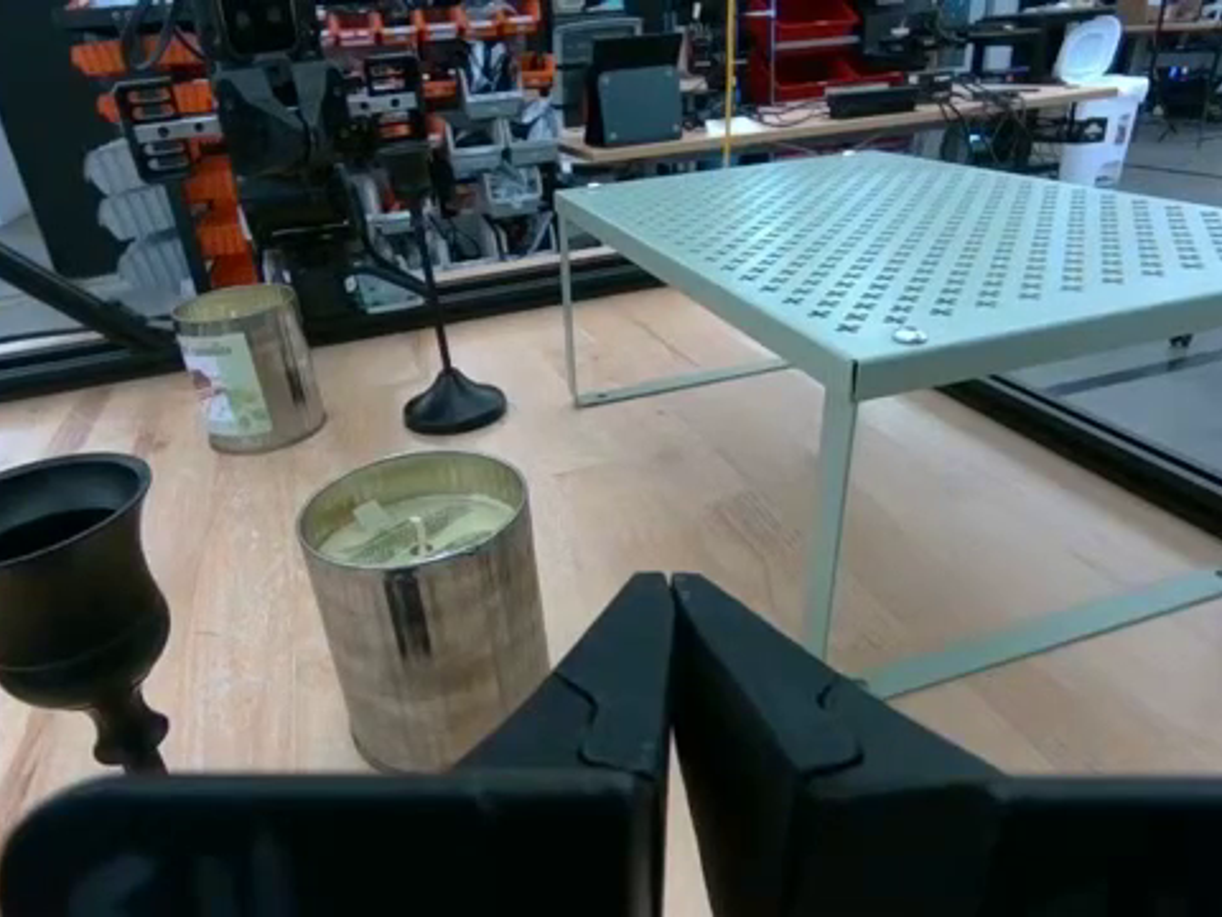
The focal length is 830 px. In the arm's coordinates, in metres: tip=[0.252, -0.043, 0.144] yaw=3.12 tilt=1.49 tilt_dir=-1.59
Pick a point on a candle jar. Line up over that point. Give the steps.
Candle jar: pixel (416, 526)
Where the gripper would land: below the picture
Error right in the picture ≈ -0.076 m
Error up in the picture ≈ 0.161 m
Picture right, in the arm's axes = (cos(yaw), sin(yaw)) = (cos(3.12), sin(3.12)) = (-1.000, 0.022)
Picture up, in the arm's axes = (-sin(yaw), cos(yaw)) = (-0.022, -1.000)
Move = error right × picture right + error up × picture up = -0.076 × (-1.000, 0.022) + 0.161 × (-0.022, -1.000) = (0.072, -0.163) m
Target = tip + move = (0.252, -0.043) + (0.072, -0.163) = (0.324, -0.206) m
Distance to move = √(0.072² + (-0.163)²) = 0.178 m
Lined up before the move (within 0.02 m)? 0.178 ≥ 0.02, so no
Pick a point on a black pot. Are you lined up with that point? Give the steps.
Black pot: pixel (72, 538)
Where the gripper would land: below the picture
Error right in the picture ≈ -0.077 m
Error up in the picture ≈ 0.004 m
Picture right, in the arm's axes = (cos(yaw), sin(yaw)) = (cos(3.12), sin(3.12)) = (-1.000, 0.022)
Picture up, in the arm's axes = (-sin(yaw), cos(yaw)) = (-0.022, -1.000)
Move = error right × picture right + error up × picture up = -0.077 × (-1.000, 0.022) + 0.004 × (-0.022, -1.000) = (0.077, -0.006) m
Target = tip + move = (0.252, -0.043) + (0.077, -0.006) = (0.329, -0.049) m
Distance to move = √(0.077² + (-0.006)²) = 0.077 m
Lined up (within 0.02 m)? 0.077 ≥ 0.02, so no
